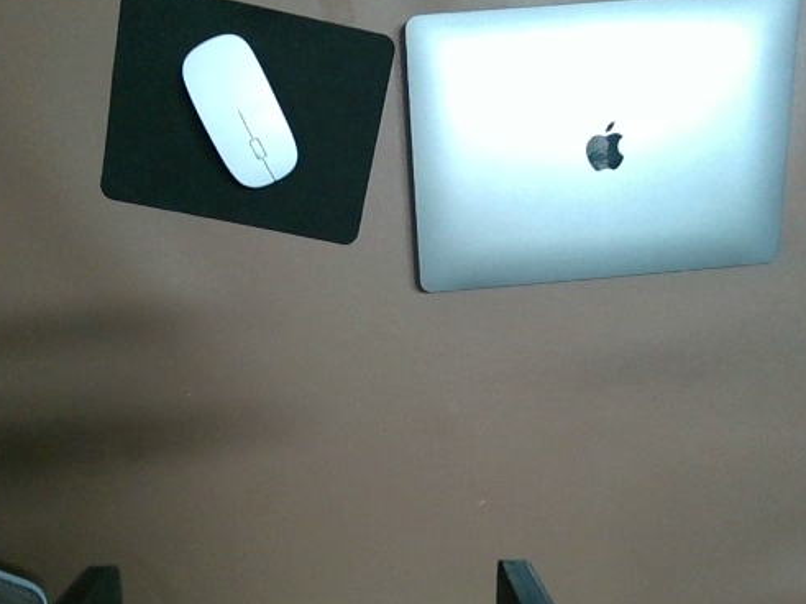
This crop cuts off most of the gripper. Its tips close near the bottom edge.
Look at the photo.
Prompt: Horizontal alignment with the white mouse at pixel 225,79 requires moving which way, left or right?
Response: left

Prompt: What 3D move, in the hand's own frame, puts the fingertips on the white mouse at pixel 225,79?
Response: left 8.3 centimetres, then up 22.3 centimetres, then forward 31.9 centimetres

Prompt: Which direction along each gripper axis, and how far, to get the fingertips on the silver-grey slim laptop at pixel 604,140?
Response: right 20.8 centimetres, then up 18.7 centimetres, then forward 35.2 centimetres

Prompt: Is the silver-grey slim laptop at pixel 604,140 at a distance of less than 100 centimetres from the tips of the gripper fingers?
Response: yep

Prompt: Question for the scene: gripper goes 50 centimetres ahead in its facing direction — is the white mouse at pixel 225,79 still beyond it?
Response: nope

